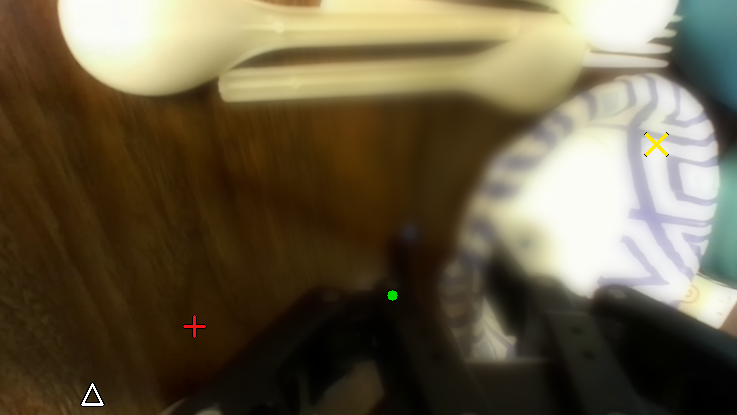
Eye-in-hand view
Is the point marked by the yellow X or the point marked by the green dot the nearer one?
the point marked by the green dot
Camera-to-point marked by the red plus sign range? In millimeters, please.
approximately 165 mm
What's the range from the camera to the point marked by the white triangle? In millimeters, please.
approximately 159 mm
